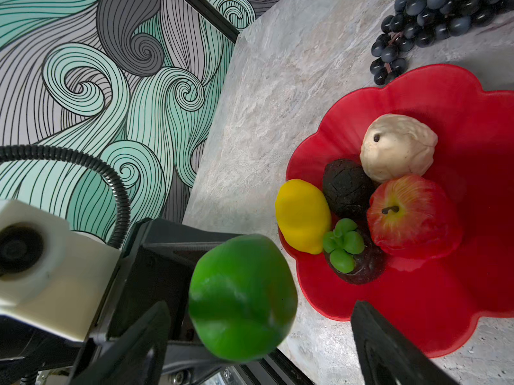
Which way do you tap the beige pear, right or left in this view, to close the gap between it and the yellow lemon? left
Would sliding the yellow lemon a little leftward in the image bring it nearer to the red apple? no
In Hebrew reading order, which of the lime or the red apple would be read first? the red apple
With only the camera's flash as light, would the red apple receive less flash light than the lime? yes
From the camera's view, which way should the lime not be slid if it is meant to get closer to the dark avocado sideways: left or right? left
